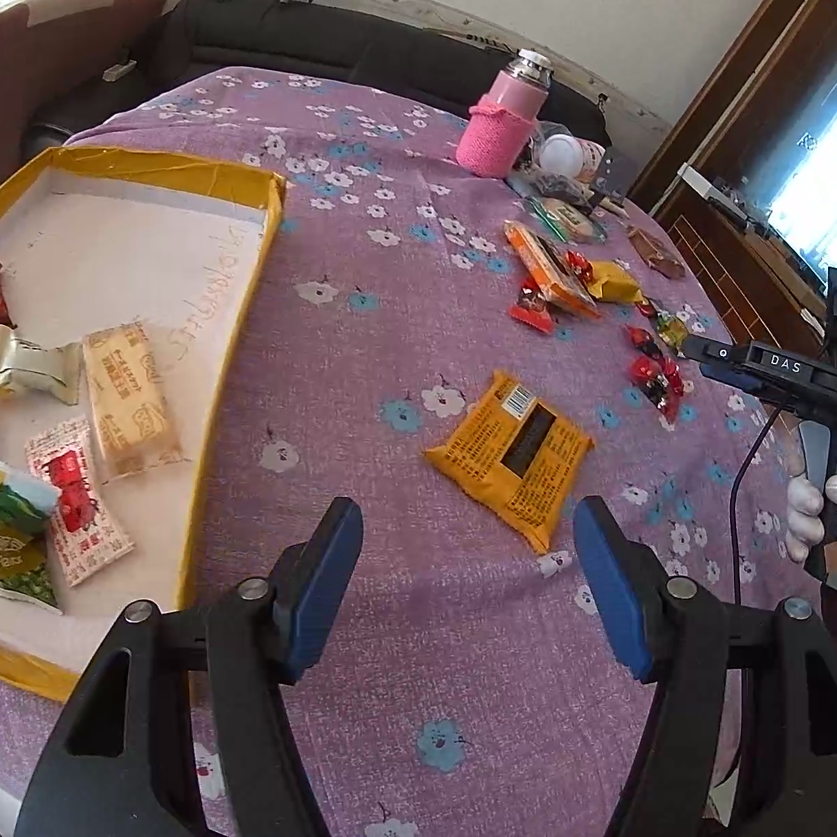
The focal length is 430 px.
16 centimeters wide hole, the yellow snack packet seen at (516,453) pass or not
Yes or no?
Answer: Yes.
